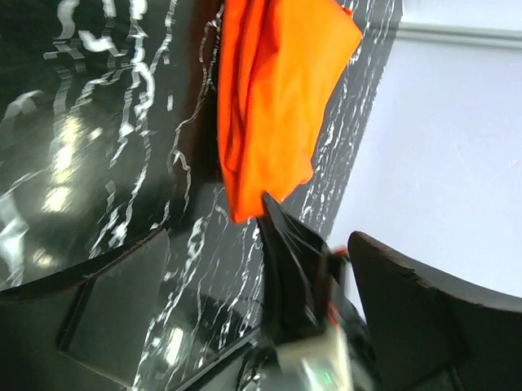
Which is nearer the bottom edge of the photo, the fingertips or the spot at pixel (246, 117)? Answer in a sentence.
The fingertips are closer to the bottom edge than the spot at pixel (246, 117).
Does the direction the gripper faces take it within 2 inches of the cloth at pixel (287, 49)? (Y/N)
Y
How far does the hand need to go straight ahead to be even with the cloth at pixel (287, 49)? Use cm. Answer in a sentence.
For the fingertips to be even with the cloth at pixel (287, 49), the arm must advance 17.4 centimetres.
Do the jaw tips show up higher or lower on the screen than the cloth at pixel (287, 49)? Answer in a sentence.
In the photo, the jaw tips appear lower than the cloth at pixel (287, 49).
